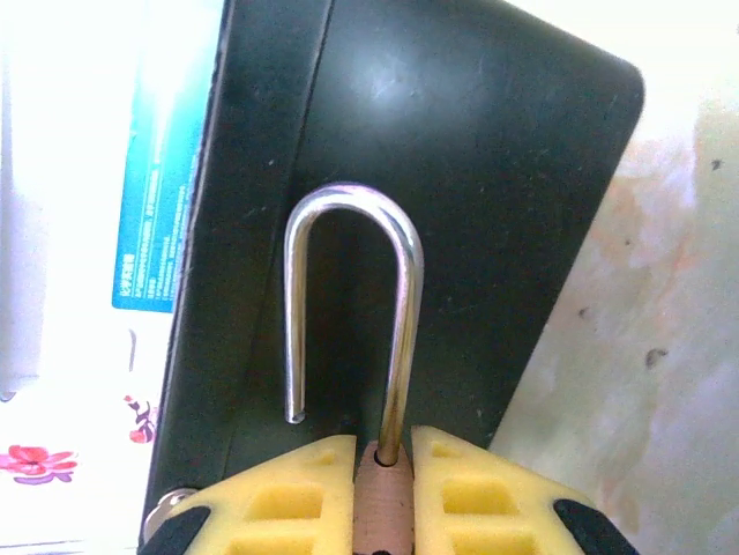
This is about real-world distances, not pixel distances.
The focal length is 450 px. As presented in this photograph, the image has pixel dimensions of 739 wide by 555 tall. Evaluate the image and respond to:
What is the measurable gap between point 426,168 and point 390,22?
25mm

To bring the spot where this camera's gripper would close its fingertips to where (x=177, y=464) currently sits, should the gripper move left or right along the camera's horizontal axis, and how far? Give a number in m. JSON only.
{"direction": "left", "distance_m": 0.043}

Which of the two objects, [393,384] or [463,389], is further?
[463,389]

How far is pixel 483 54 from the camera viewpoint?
0.264ft

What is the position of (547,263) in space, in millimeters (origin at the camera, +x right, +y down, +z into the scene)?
(40, -3, 103)

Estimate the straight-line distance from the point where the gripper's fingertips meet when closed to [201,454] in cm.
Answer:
3.8

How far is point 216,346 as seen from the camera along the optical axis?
85 millimetres

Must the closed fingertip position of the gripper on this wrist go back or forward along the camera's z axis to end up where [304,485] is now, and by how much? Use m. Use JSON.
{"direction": "back", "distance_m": 0.022}

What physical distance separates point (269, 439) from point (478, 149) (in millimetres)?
74

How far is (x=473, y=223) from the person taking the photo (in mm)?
93

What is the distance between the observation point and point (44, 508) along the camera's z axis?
2.240 feet

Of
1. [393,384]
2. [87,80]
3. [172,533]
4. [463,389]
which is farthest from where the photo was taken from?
[87,80]

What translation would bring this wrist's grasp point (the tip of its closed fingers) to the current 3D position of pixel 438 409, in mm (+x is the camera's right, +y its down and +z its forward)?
(14, -4, 18)

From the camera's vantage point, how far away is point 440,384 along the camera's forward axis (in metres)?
0.108

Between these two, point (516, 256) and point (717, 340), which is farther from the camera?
point (516, 256)

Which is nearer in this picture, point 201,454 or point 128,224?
point 201,454

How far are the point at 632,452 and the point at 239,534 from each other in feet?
0.243

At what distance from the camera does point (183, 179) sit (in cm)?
21.8

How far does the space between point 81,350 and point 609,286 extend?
631mm

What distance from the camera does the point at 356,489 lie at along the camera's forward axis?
79 mm

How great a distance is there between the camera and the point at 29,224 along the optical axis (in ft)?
0.879

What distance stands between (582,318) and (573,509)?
0.051 metres

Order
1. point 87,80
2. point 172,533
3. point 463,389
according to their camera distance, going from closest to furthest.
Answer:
point 172,533, point 463,389, point 87,80

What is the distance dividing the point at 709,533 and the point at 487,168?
0.073m

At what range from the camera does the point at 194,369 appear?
3.38 inches

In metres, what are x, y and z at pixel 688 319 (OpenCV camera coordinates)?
(0.058, 0.008, 0.081)

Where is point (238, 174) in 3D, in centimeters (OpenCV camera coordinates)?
(-2.3, -1.7, 7.5)
